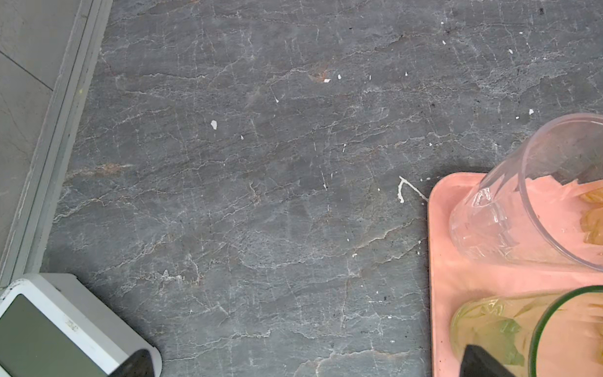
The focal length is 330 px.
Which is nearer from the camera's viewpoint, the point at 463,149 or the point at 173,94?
the point at 463,149

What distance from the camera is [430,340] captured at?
0.951 ft

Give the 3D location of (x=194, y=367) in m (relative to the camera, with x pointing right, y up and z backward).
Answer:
(-0.094, -0.148, -0.296)

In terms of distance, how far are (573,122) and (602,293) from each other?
3.46 inches

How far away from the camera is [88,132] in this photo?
36.0 centimetres

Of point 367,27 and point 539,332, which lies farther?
point 367,27

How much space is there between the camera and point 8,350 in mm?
265

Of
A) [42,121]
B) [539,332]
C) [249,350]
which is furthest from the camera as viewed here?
[42,121]

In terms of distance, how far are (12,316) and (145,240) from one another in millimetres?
109

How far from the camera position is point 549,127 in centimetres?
18.4

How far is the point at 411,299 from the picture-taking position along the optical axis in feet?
0.982

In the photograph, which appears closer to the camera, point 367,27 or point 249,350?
point 249,350

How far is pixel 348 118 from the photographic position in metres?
0.347

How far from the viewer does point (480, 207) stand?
0.232m

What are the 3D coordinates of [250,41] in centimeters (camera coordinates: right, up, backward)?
(-5.7, 15.8, -37.7)

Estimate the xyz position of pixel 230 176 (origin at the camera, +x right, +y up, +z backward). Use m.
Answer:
(-0.072, 0.012, -0.338)

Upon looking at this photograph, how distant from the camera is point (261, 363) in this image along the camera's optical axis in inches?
11.58

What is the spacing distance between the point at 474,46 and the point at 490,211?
225 millimetres

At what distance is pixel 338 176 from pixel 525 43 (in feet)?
0.831

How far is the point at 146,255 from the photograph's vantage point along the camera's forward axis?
323 mm

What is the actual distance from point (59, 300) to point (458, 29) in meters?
0.460

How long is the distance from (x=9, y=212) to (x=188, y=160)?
224 millimetres

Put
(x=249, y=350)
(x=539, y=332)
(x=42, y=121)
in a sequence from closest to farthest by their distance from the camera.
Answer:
(x=539, y=332), (x=249, y=350), (x=42, y=121)
